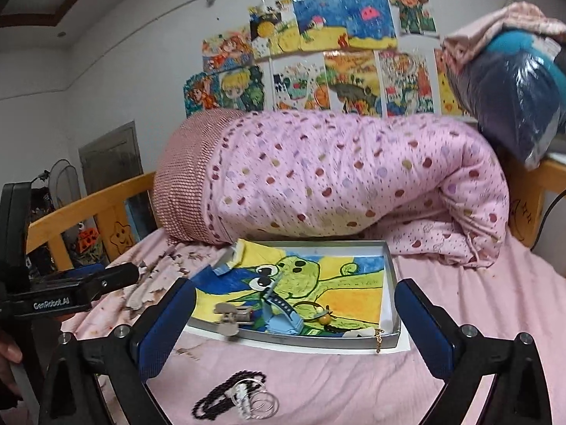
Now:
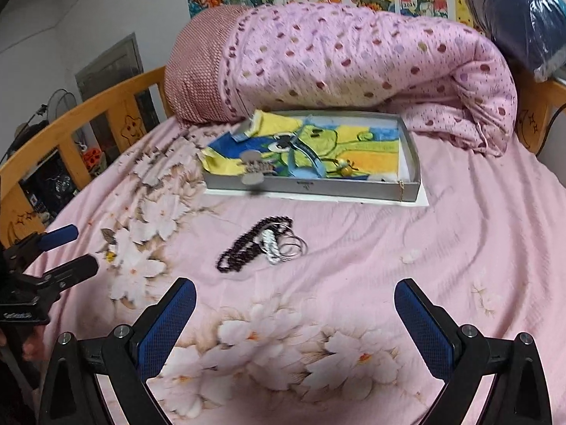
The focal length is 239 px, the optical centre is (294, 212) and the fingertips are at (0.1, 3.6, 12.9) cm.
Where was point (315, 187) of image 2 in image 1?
[290, 341]
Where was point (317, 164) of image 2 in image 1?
[292, 318]
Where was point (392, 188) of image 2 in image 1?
[369, 342]
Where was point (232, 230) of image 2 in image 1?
[208, 379]
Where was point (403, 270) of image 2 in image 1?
out of view
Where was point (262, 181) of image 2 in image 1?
[237, 333]
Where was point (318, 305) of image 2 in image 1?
out of view
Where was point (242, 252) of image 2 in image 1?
[215, 404]
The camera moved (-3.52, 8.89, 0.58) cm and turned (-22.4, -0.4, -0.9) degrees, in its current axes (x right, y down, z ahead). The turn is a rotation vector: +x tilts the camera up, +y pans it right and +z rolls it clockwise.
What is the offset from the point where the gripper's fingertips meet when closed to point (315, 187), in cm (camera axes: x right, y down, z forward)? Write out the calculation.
Same point in image 1: (290, 341)
Lens distortion: too large to triangulate
Estimated depth ≈ 33.8 cm
Right of the camera = (x − centre x) × depth ÷ focal length = (315 − 294) × 33.8 ÷ 239 = 3.0 cm
Down from the camera = (y − centre y) × depth ÷ focal length = (187 − 212) × 33.8 ÷ 239 = -3.5 cm
From the fingertips = (right, down, depth) − fingertips = (3.0, -3.5, 33.8) − (0.1, 3.6, 12.9) = (2.9, -7.1, 20.9) cm
Would closing now pinch that exact spot? no
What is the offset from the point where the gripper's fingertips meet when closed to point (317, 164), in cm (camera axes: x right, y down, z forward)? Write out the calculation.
Same point in image 1: (292, 318)
Lens distortion: too large to triangulate
Estimated depth ≈ 34.3 cm
Right of the camera = (x − centre x) × depth ÷ focal length = (317 − 294) × 34.3 ÷ 239 = 3.3 cm
Down from the camera = (y − centre y) × depth ÷ focal length = (164 − 212) × 34.3 ÷ 239 = -6.9 cm
From the fingertips = (right, down, depth) − fingertips = (3.3, -6.9, 34.3) − (0.1, 3.6, 12.9) = (3.2, -10.5, 21.4) cm
Would closing now pinch that exact spot? no
